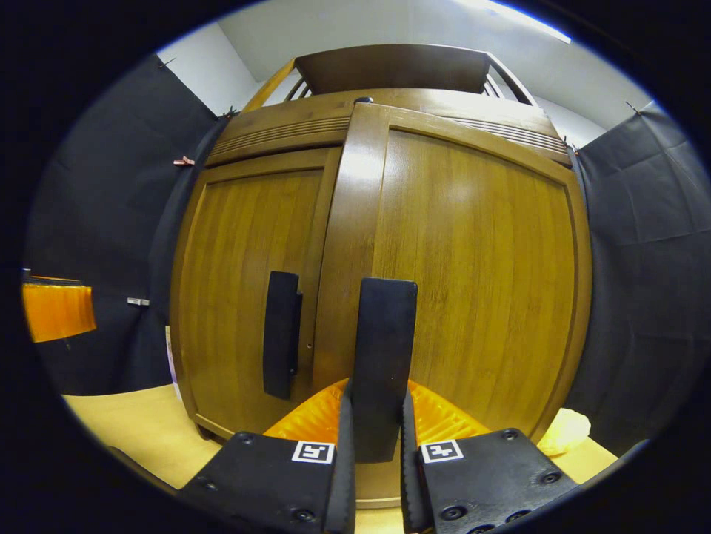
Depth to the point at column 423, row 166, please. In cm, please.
18.5 cm.
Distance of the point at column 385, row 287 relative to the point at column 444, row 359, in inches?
4.3 in.
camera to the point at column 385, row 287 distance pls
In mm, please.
115 mm.
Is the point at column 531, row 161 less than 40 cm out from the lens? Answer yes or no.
Yes.
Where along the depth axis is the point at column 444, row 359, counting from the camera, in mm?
171 mm.
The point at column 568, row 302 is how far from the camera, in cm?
17.0 cm.
